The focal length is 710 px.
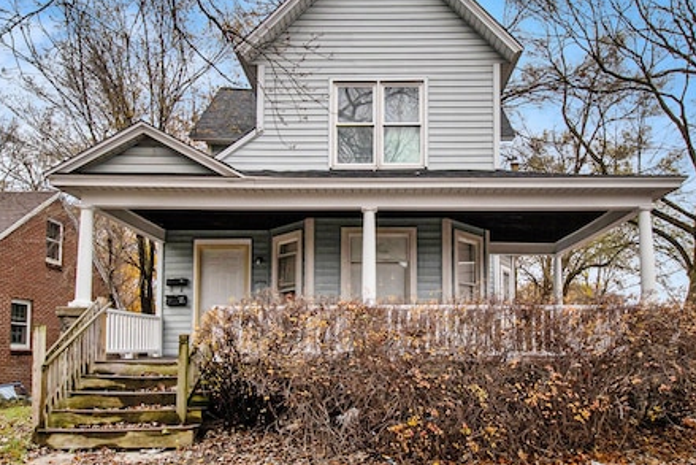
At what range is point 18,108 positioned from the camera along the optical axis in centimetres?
2122

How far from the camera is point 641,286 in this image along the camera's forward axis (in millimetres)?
10249

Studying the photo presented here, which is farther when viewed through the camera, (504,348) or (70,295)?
(70,295)

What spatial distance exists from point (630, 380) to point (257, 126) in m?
7.58

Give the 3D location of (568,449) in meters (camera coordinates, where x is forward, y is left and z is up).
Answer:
(8.01, -2.50, -2.46)

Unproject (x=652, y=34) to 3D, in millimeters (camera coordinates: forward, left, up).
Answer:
(15513, -6858, 4464)

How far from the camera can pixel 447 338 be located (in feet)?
26.8

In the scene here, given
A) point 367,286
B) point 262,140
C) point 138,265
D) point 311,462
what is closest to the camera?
point 311,462

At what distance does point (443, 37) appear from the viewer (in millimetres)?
12741

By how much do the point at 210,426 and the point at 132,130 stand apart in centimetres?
449

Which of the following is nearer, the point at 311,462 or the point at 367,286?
the point at 311,462

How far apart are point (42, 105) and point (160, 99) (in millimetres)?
3533

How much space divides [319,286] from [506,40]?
17.9 ft

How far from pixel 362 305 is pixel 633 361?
127 inches

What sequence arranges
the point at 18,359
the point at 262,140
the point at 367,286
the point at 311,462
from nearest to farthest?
the point at 311,462, the point at 367,286, the point at 262,140, the point at 18,359

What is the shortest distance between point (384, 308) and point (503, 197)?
10.6 ft

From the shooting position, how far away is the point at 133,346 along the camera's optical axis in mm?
12091

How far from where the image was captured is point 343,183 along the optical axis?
1038cm

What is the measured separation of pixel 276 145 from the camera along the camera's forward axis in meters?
12.6

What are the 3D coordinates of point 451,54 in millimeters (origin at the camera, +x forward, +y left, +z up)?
(12711, -1871, 3220)

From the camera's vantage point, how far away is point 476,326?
8201 millimetres

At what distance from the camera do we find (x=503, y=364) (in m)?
8.05

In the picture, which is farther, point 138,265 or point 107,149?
point 138,265
